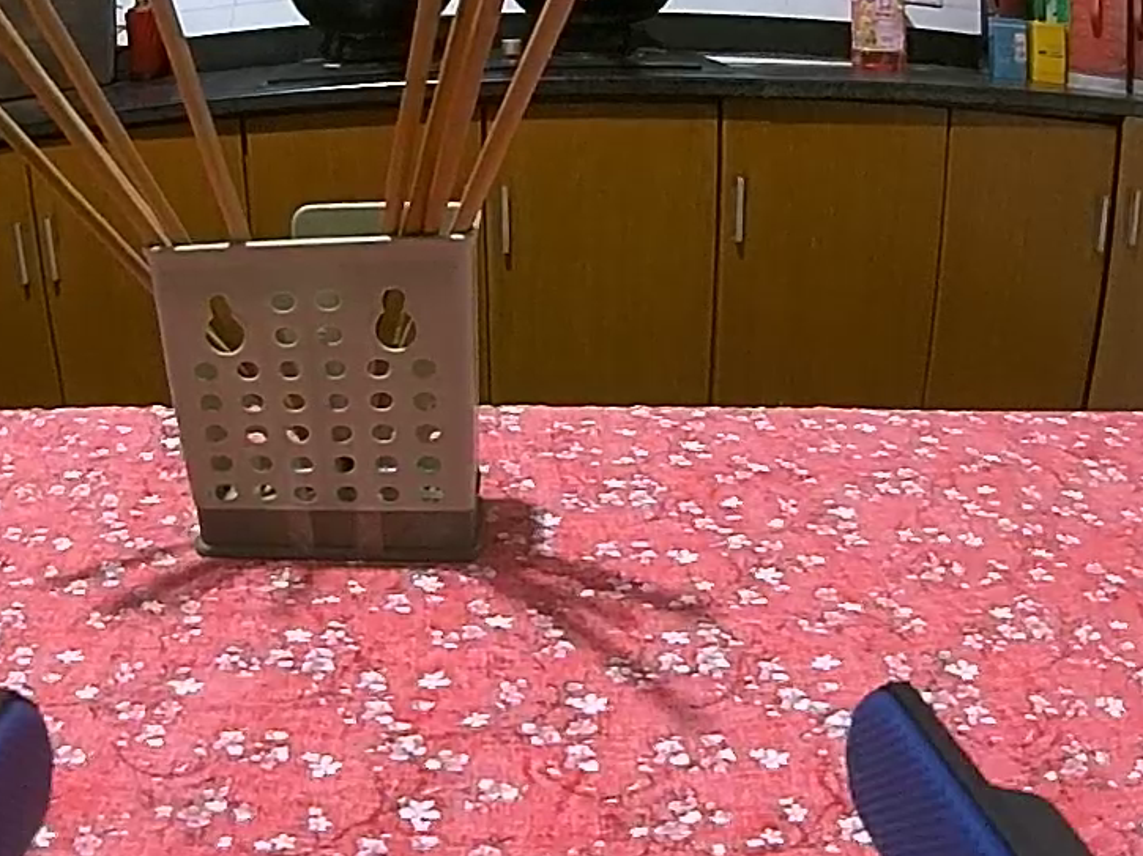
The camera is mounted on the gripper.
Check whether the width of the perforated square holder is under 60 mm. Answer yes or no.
no
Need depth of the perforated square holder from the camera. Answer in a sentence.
The z-distance from the camera to the perforated square holder is 387 mm.
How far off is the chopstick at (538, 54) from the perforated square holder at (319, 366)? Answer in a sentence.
The segment joining the perforated square holder at (319, 366) and the chopstick at (538, 54) has a length of 152 mm.
